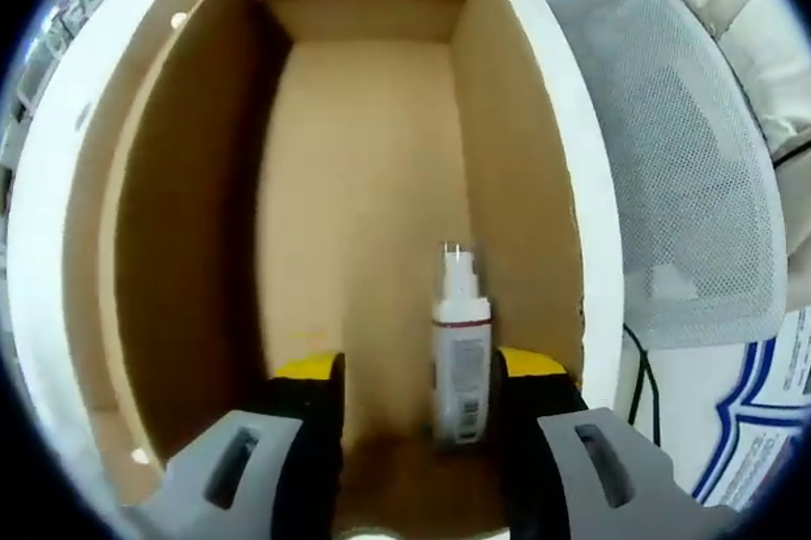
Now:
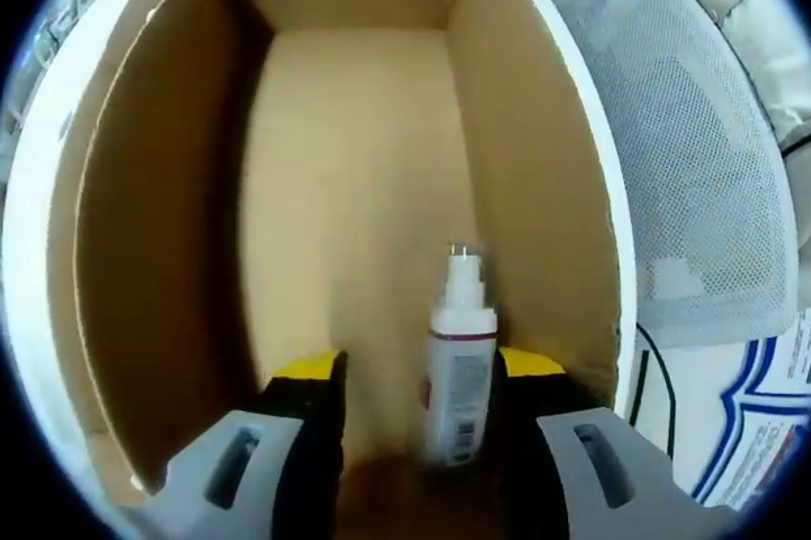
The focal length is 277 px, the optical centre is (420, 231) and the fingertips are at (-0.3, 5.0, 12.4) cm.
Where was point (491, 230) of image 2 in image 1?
[483, 229]
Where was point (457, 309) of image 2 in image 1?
[454, 300]
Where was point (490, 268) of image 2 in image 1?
[482, 262]
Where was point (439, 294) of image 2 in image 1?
[438, 287]
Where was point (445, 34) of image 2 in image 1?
[449, 48]
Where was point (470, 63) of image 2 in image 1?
[469, 77]
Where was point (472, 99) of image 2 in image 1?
[470, 111]
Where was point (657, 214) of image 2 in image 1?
[651, 220]
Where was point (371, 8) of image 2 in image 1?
[382, 23]
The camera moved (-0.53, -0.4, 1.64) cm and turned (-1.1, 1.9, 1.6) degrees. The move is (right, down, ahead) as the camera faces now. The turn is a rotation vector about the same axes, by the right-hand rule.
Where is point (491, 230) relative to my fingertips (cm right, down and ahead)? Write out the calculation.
Match in image 1: (483, 229)
Lens distortion: small
With the camera's turn undone = (483, 229) rotated by (1.1, -1.9, -1.6) degrees = (473, 222)
Parallax in x = 473 - 491 = -18 px
Pixels from centre = 473 - 420 = 53 px
Depth = (focal length * move right - pixels from centre * move ahead) / parallax = (277 * (-0.53) - 53 * 1.64) / (-18) = (-146.81 - 86.92) / (-18) = -233.73 / (-18) = 13.0 cm
Right of the camera = (x - centre x) * depth / focal length = (491 - 420) * 13.0 / 277 = 3.3 cm
Down from the camera = (y - centre y) * depth / focal length = (230 - 231) * 13.0 / 277 = 0.0 cm
From the fingertips = (right, down, depth) - fingertips = (3.3, 0.0, 13.0) - (-0.3, 5.0, 12.4) = (3.6, -5.0, 0.6) cm
If I closed now, would that point be between the fingertips? no
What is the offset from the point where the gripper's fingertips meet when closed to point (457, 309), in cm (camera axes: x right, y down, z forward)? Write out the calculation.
Match in image 1: (454, 300)
Lens distortion: too large to triangulate
Estimated depth: about 10.7 cm
Right of the camera: about 1.5 cm
Down from the camera: about 3.2 cm
From the fingertips = (right, down, depth) - fingertips = (1.5, 3.2, 10.7) - (-0.3, 5.0, 12.4) = (1.8, -1.8, -1.7) cm
If I closed now, would that point be between the fingertips? no
